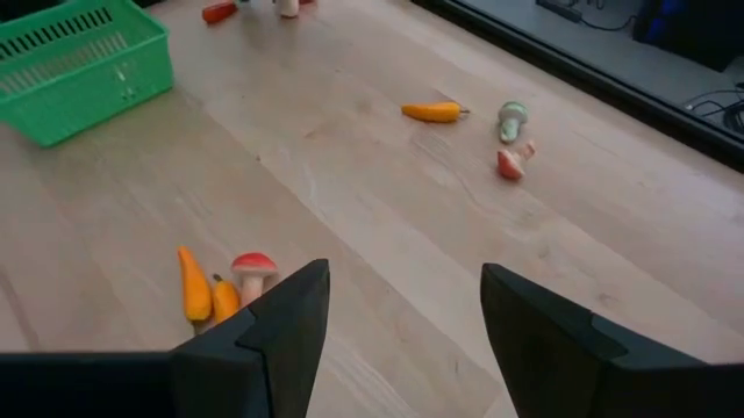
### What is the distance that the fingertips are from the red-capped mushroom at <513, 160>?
23.2 centimeters

